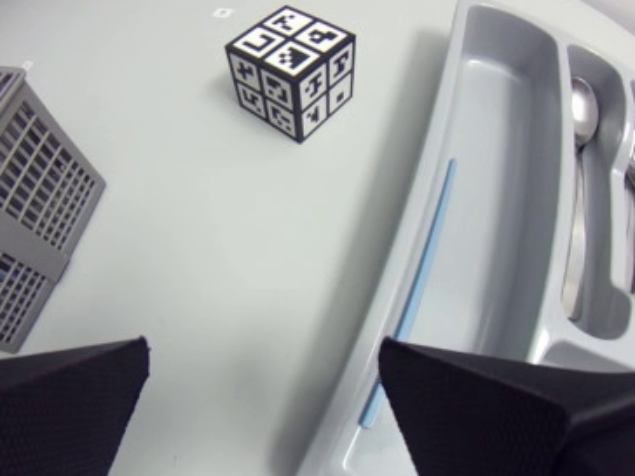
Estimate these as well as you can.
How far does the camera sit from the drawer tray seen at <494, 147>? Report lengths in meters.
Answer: About 0.266m
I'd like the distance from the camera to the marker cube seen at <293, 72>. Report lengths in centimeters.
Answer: About 21.5cm
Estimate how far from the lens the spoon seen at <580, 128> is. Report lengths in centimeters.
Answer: About 25.8cm
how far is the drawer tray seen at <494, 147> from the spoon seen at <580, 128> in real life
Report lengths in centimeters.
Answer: About 8.4cm
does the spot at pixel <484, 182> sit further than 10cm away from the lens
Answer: Yep
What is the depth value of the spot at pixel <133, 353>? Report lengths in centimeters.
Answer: About 8.8cm
